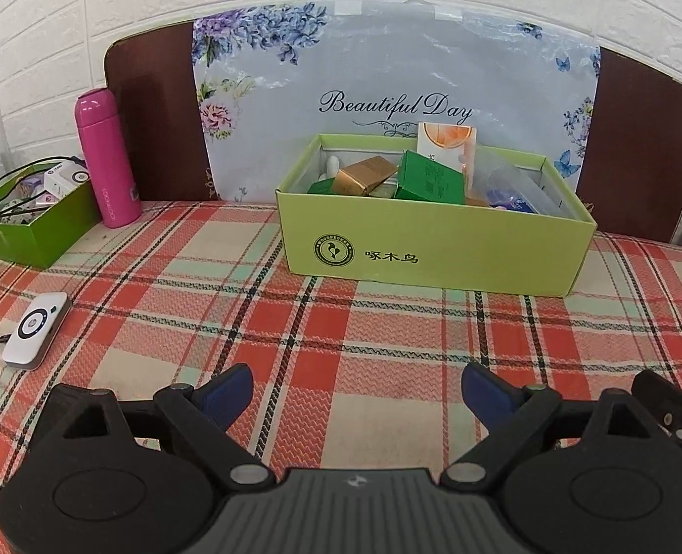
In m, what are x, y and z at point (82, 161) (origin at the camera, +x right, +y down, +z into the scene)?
(-0.430, -0.190, 0.476)

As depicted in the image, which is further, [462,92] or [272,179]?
[272,179]

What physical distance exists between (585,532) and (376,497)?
36mm

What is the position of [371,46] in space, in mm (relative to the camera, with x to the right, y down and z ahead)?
(30, -247, 338)

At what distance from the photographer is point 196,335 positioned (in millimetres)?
293

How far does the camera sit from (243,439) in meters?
0.224

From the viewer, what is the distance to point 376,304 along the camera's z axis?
1.037 feet

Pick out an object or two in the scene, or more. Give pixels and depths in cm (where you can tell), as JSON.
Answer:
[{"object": "green carton", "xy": [429, 185], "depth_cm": 29.8}, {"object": "pink flask", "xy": [107, 161], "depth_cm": 40.1}, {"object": "gold carton", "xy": [367, 175], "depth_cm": 32.1}, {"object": "plaid-covered counter", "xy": [362, 339], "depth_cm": 28.9}, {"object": "smaller green box", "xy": [32, 229]}, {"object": "orange-and-white carton", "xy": [446, 146], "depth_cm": 37.2}]

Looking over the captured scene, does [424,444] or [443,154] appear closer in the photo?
[424,444]

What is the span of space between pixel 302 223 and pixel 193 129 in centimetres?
25.1

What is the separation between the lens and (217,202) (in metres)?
0.476

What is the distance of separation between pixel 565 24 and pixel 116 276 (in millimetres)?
585

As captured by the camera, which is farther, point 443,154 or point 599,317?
point 443,154

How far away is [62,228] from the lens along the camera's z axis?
1.281 feet

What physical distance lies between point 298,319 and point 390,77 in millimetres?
273

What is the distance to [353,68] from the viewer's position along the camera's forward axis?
356 mm

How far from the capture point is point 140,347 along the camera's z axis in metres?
0.281

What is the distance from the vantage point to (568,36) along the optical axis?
0.936 ft
